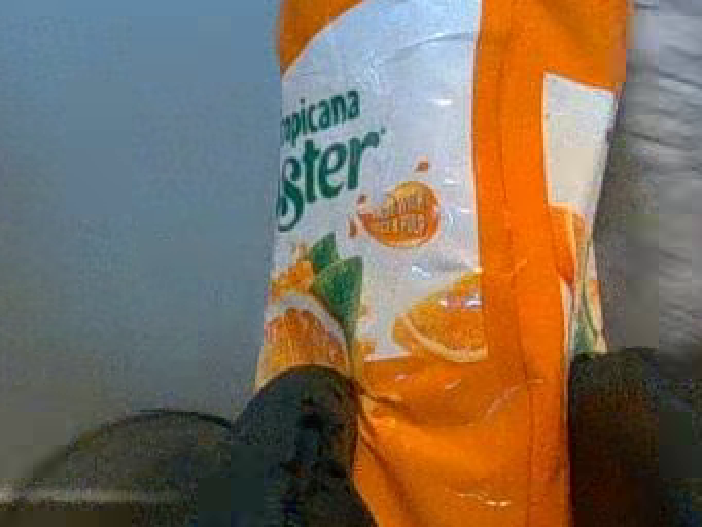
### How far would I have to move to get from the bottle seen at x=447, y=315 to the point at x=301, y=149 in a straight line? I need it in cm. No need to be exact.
About 3 cm.

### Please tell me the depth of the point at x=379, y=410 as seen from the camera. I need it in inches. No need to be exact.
About 4 in.

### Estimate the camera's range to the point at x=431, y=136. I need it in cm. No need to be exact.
About 10 cm.

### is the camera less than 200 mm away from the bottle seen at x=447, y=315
Yes.

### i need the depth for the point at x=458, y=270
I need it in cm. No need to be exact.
About 9 cm.

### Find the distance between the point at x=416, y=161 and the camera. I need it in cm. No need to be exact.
About 10 cm.

